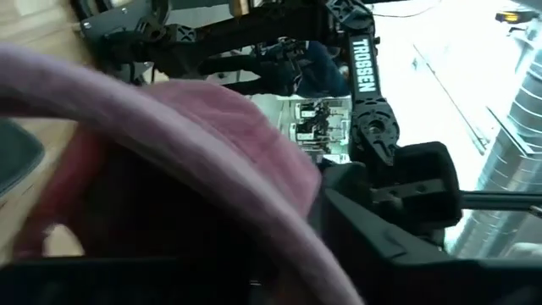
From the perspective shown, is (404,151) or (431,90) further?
(431,90)

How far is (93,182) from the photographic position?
95mm

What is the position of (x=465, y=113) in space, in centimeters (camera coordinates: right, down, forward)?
(216.7, -46.7, 305.7)

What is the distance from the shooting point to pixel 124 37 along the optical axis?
18.70 inches

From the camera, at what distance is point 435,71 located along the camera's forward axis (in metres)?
3.52

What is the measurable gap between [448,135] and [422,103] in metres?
0.59

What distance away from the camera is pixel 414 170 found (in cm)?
21.8

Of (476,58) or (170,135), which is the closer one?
(170,135)

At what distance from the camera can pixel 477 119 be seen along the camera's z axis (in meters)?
2.91

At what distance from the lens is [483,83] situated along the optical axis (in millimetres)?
2899

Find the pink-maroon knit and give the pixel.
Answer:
[212,144]

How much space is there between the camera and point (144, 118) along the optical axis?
0.194ft

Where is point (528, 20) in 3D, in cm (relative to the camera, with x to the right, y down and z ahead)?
(226.9, -118.6, 241.4)

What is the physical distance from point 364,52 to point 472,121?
328.5 cm

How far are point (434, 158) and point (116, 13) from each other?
57.9 cm

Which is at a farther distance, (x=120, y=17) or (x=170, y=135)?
(x=120, y=17)

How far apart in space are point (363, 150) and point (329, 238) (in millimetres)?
242

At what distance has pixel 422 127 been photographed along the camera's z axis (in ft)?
11.78
